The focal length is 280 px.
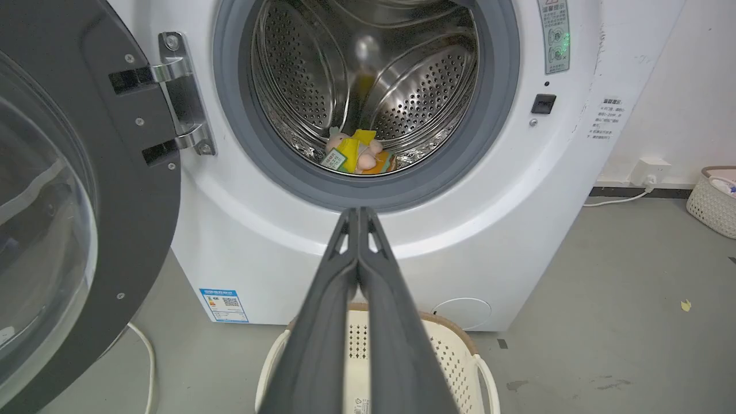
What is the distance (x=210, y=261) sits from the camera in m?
0.469

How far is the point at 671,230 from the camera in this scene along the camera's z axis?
0.850 metres

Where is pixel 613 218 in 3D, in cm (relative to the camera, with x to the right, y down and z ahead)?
(82.9, 6.0, 89.8)

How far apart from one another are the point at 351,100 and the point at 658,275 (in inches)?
37.01

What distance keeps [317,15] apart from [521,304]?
2.343ft

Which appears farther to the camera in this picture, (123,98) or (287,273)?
(287,273)

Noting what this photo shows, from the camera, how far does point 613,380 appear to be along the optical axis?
514mm

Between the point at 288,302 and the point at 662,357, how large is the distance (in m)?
0.778

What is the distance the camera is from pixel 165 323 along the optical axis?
0.608 meters

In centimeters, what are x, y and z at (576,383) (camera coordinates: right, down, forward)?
(40.9, 35.1, 51.4)

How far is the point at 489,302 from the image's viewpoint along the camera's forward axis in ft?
1.669

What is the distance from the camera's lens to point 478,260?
0.444m

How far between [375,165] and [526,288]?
352 millimetres

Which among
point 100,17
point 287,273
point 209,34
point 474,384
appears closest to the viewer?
point 100,17

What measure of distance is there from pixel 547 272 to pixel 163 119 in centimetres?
86.5

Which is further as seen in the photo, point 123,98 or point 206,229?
point 206,229

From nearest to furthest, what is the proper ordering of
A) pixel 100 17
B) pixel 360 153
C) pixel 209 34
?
pixel 100 17
pixel 209 34
pixel 360 153

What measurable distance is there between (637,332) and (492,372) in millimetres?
370

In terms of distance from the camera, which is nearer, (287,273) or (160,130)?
(160,130)

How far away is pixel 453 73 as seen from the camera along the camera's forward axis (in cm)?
65.5

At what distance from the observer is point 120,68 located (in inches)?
9.70

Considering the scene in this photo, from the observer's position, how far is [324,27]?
0.613 meters

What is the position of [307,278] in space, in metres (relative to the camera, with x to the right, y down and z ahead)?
(-0.095, 0.134, 0.484)
